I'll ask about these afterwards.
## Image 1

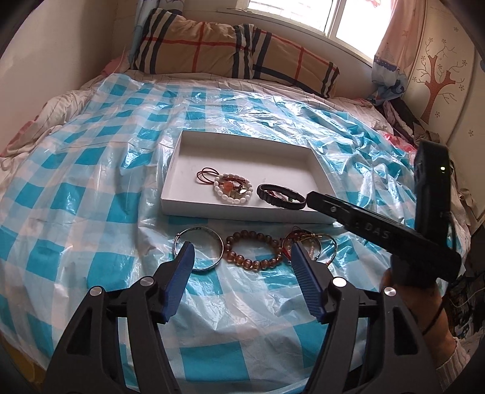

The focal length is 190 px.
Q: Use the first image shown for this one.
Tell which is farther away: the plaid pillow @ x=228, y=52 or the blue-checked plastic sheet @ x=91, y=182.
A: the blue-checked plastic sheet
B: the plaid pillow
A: B
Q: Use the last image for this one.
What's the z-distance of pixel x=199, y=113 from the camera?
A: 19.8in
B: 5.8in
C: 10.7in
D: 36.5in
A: A
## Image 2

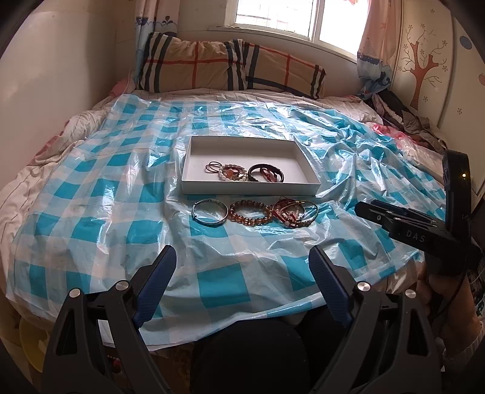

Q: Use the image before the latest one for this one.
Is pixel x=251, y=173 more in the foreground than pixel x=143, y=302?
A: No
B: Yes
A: A
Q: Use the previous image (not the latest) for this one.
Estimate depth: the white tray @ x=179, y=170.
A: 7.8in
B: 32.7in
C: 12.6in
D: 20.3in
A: C
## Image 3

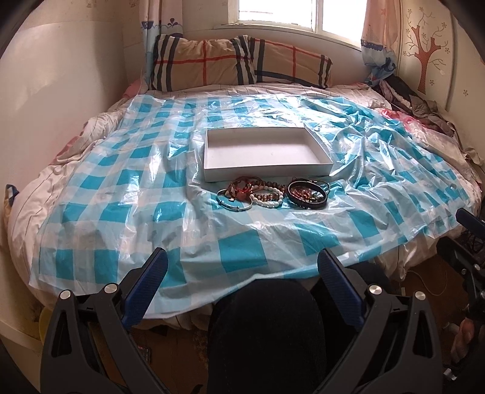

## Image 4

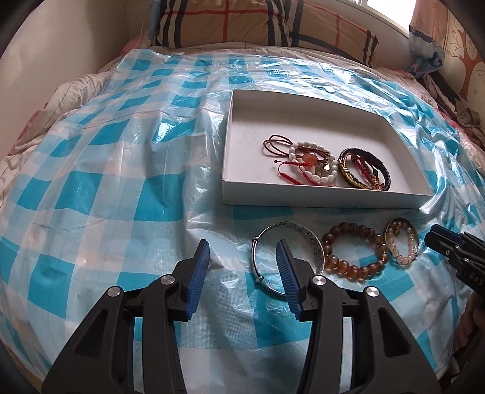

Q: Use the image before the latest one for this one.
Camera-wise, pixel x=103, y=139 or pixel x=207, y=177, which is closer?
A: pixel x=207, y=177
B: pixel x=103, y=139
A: A
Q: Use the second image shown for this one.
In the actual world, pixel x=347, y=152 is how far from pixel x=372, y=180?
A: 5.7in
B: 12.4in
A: A
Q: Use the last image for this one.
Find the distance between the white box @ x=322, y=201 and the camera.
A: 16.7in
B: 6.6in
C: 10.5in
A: B
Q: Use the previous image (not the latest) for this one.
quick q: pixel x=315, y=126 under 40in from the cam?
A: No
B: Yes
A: B
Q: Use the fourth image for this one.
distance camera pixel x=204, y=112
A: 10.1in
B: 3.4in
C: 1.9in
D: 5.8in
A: A
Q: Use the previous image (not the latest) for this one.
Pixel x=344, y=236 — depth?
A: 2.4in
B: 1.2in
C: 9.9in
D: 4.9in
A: C
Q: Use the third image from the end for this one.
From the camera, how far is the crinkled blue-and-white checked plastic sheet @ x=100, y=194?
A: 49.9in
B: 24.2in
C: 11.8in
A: C
